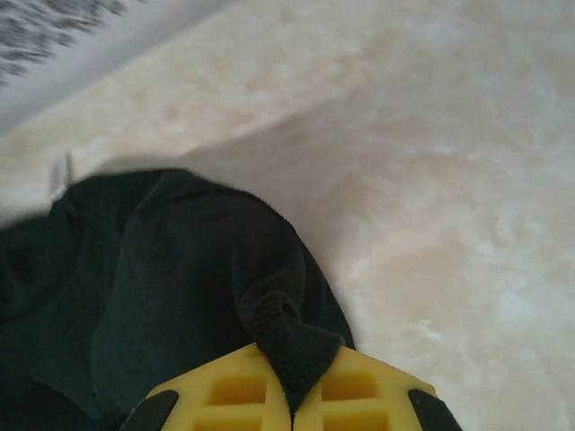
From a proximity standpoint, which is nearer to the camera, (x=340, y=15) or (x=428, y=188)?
(x=428, y=188)

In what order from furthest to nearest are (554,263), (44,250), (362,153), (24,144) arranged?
(24,144), (44,250), (362,153), (554,263)

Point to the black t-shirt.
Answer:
[180, 287]

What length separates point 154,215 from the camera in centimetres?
24.4

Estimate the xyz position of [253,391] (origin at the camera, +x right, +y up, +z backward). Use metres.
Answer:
(-0.007, -0.035, -0.072)

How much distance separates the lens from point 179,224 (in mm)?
233

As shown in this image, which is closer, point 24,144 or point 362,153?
point 362,153

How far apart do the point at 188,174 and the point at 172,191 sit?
0.092ft

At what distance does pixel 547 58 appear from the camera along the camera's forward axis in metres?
0.23

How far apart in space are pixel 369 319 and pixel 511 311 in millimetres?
82

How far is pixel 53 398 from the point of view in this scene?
0.27 metres

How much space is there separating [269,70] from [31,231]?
0.25 m

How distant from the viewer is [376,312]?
0.743 ft

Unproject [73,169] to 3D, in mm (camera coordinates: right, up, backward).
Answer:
(-206, 48, -337)

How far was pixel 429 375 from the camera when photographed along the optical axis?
20.9cm

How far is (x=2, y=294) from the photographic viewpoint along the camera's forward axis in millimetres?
299

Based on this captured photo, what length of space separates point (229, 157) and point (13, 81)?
245 millimetres

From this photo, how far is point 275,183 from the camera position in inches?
10.61
